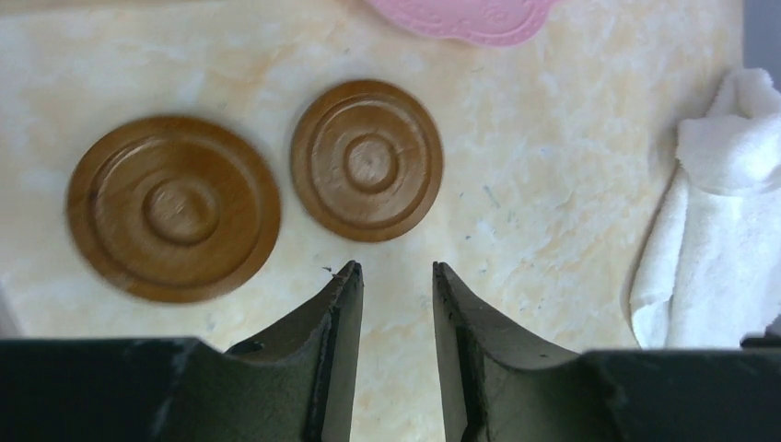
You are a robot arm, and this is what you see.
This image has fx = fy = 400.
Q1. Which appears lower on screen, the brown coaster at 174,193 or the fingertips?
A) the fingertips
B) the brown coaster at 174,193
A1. A) the fingertips

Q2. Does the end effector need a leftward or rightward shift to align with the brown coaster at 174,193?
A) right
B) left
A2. B) left

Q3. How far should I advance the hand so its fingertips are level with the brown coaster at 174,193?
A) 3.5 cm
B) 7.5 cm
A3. B) 7.5 cm

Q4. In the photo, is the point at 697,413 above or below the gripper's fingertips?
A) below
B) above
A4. A) below

